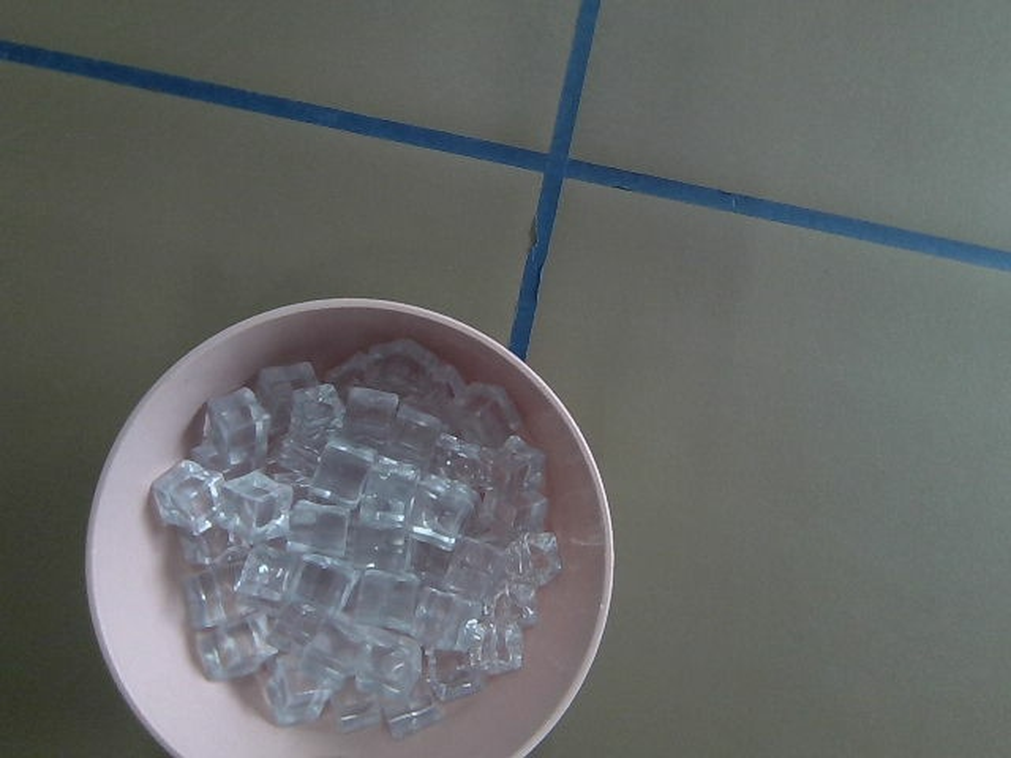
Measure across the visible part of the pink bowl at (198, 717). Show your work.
Real size ≈ 20.1 cm
Edge pixels: (89, 529), (610, 529)
Apparent size = 610 - 89 = 521 px
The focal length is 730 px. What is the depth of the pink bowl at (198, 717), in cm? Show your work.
Depth = focal length × real size / apparent size = 730 × 20.1 / 521 = 28.2 cm
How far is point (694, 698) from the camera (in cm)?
38.0
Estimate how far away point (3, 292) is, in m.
0.375
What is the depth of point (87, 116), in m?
0.377
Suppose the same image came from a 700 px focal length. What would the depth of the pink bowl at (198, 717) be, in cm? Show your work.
Depth = focal length × real size / apparent size = 700 × 20.1 / 521 = 27.0 cm
